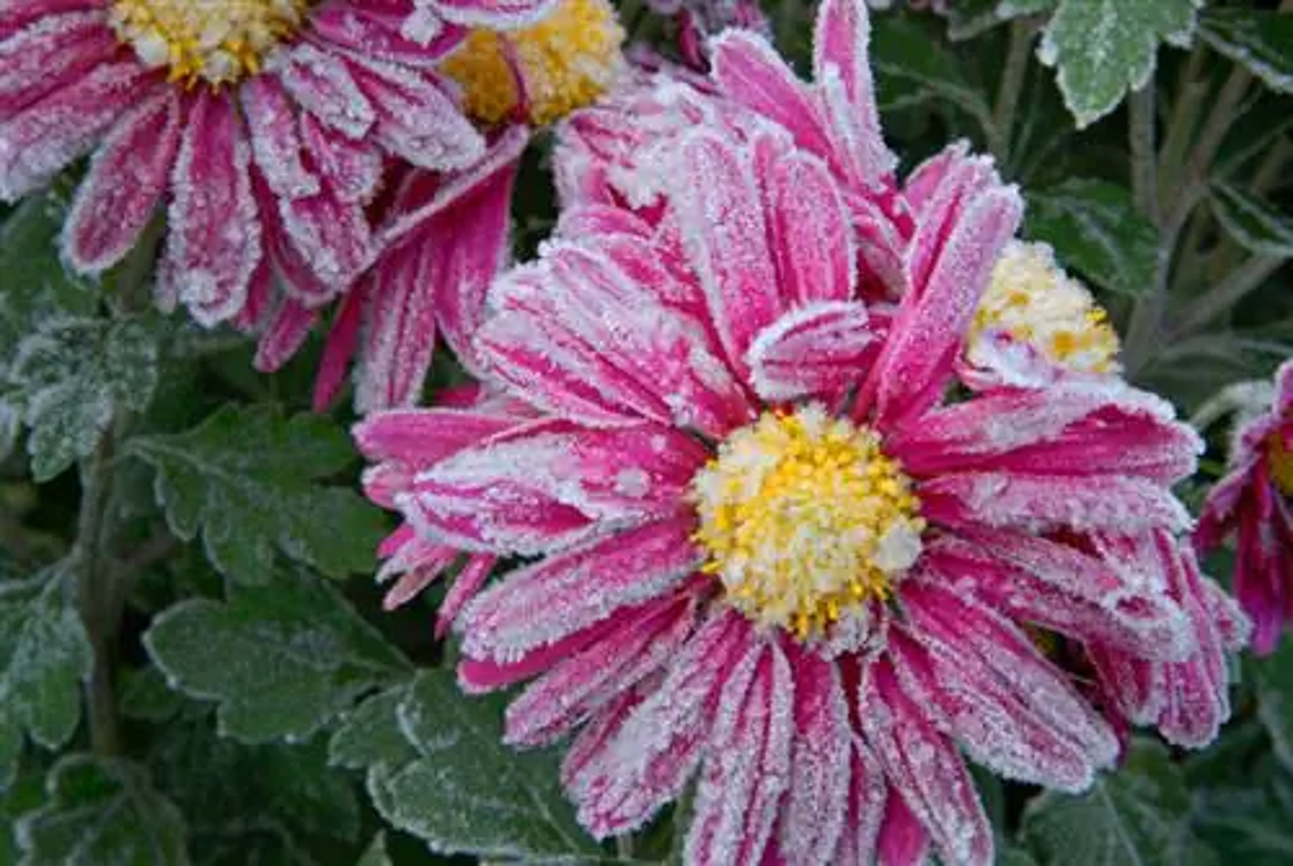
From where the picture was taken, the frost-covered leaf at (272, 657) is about 36.2 centimeters away.
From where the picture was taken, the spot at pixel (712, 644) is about 27.3 centimeters away.
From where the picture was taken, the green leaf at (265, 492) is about 35.0 centimeters away.
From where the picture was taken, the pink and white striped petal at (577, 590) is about 26.9 centimeters away.
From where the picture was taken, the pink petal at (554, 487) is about 26.7 centimeters away.
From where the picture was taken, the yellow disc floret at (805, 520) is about 27.2 centimeters away.
